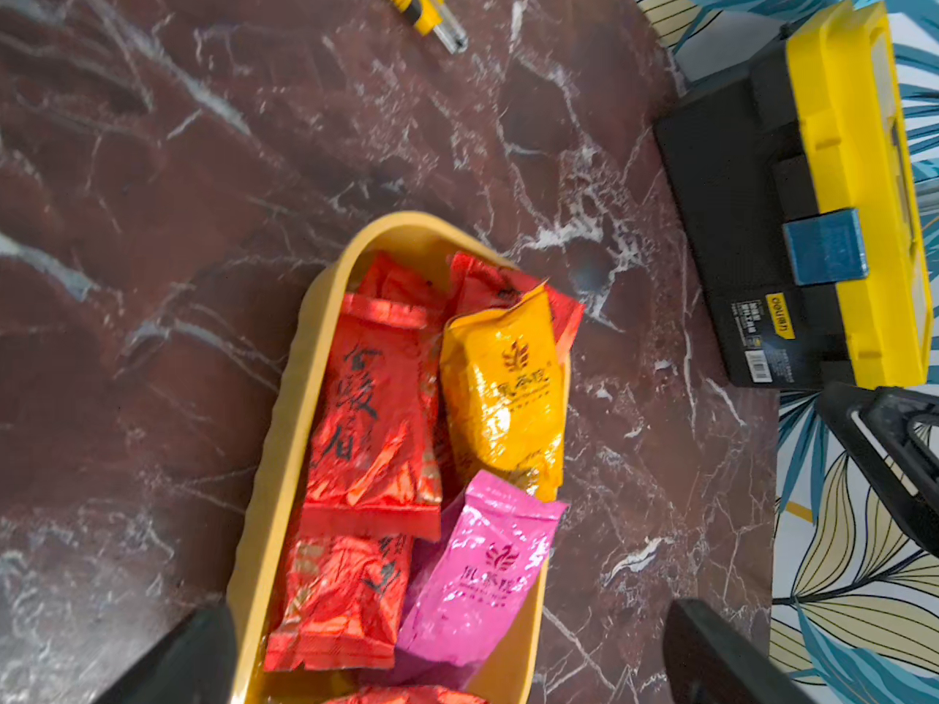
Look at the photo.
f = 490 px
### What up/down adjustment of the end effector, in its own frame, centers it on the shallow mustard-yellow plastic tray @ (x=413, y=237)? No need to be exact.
up: 2 cm

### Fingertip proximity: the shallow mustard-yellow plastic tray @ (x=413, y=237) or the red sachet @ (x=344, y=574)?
the red sachet

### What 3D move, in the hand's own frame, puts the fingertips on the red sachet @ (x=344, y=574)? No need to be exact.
left: 4 cm, then down: 8 cm, then forward: 7 cm

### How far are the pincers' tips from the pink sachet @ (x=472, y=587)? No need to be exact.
about 13 cm

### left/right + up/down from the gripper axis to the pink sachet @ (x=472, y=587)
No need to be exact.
right: 1 cm, then down: 10 cm

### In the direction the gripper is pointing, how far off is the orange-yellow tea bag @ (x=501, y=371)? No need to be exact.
about 12 cm

